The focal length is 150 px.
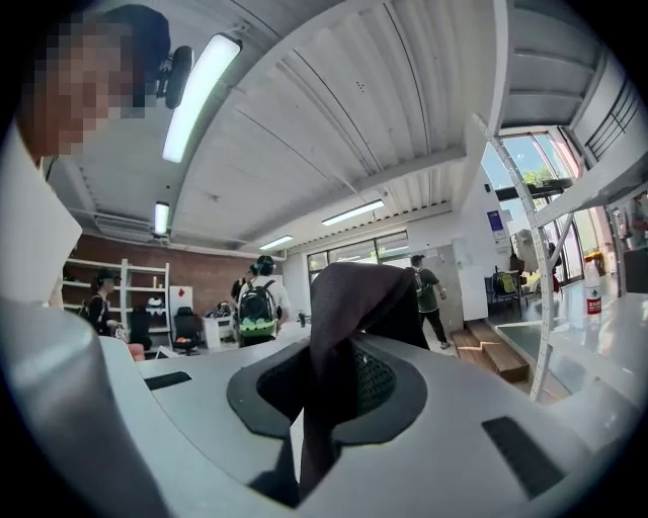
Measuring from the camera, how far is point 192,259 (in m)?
3.39

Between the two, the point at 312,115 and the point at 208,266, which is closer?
the point at 312,115

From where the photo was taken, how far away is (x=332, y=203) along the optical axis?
2.52 meters

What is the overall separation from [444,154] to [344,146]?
1.37 m

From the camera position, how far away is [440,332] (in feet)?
7.01

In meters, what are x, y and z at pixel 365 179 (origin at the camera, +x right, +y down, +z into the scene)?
(0.525, -1.219, 2.196)

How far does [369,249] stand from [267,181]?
3.30 m

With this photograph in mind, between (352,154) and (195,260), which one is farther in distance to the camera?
(195,260)

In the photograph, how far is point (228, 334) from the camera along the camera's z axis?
359.8cm

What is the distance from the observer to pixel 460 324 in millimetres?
2394

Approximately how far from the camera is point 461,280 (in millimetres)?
2561

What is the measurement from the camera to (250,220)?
3.17 m

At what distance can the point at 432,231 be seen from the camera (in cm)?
316.0

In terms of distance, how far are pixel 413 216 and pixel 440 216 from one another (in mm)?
663

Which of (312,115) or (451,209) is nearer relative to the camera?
(312,115)

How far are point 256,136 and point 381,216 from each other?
10.649 ft

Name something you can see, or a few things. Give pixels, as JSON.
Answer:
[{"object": "wide dark strap", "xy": [344, 325]}]

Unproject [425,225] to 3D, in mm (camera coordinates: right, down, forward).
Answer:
(2265, -784, 3284)
